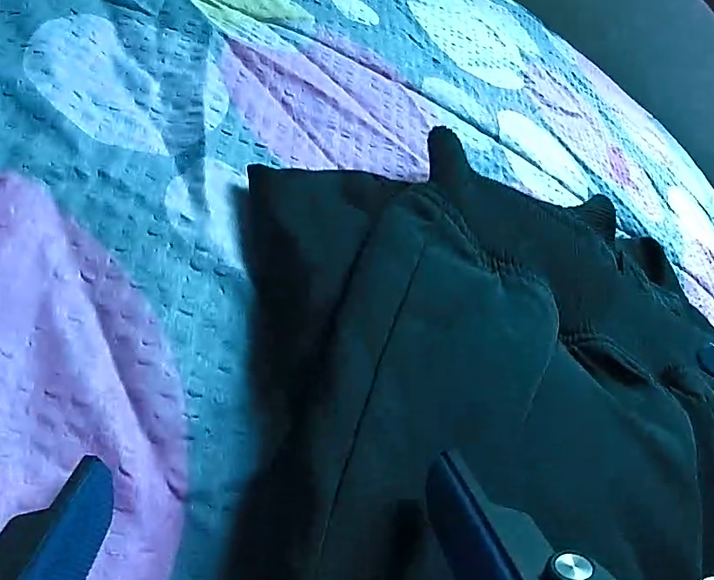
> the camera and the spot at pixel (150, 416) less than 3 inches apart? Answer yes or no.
no
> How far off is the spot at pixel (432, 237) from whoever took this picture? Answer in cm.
17.9 centimetres
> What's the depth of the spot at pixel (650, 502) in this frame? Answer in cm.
15.3 centimetres
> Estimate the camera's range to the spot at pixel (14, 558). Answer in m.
0.063 metres
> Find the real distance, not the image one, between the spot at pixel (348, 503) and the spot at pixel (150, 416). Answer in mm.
54 millimetres
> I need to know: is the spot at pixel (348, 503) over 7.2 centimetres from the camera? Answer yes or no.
yes
